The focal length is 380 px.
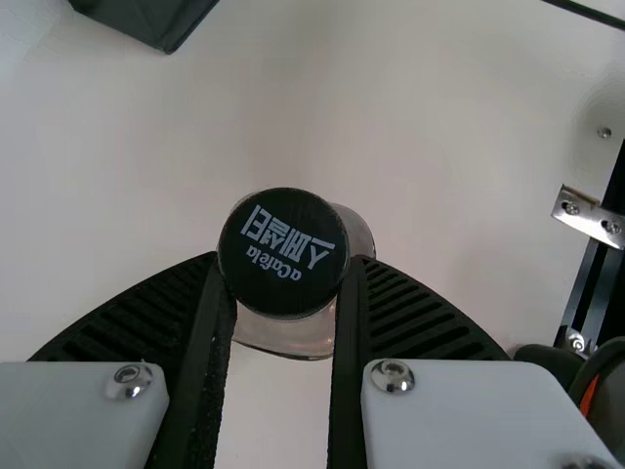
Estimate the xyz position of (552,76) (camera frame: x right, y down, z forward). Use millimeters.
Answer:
(260, -165, 409)

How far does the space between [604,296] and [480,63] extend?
26.5 centimetres

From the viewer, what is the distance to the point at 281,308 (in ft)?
0.34

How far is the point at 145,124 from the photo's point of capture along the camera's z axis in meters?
0.38

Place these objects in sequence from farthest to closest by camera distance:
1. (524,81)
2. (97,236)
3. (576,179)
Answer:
(524,81)
(576,179)
(97,236)

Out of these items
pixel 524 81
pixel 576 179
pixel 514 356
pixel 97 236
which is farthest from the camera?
pixel 524 81

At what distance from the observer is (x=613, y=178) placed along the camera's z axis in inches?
14.72

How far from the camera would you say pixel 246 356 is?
1.037ft

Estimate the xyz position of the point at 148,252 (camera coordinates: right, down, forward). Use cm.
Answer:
(-14.7, 2.2, 34.2)

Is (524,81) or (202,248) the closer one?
(202,248)

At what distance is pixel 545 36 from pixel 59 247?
55.1 centimetres

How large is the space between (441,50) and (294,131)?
192mm

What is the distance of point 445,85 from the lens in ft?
1.32

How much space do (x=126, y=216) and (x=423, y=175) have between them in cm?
28.4

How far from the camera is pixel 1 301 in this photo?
0.33 meters

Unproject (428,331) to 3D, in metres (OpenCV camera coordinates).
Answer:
(0.027, 0.024, 0.088)

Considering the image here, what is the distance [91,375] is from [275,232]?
0.06 meters

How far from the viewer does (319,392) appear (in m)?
0.31

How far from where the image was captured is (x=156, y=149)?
0.37m

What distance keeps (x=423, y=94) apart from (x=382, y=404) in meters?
0.39

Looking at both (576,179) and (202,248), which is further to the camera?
(576,179)

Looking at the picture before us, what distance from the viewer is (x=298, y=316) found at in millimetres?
105

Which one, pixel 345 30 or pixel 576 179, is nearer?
pixel 576 179
